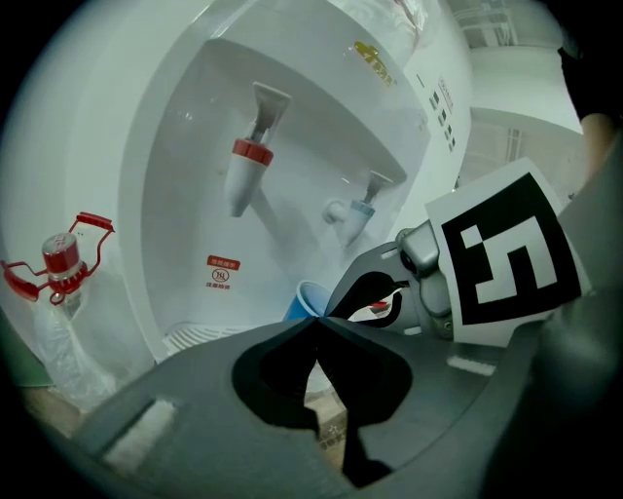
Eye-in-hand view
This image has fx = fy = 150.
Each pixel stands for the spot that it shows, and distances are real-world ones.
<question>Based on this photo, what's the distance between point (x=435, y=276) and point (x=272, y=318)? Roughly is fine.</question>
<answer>About 21 cm, straight-line.</answer>
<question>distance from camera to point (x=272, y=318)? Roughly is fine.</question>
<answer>21 cm or so.</answer>
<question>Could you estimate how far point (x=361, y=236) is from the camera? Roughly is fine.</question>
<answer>Point (x=361, y=236) sits about 20 cm away.</answer>
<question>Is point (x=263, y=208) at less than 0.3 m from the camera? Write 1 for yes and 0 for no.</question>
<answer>1</answer>
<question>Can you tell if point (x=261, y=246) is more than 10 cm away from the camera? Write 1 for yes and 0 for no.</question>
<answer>1</answer>
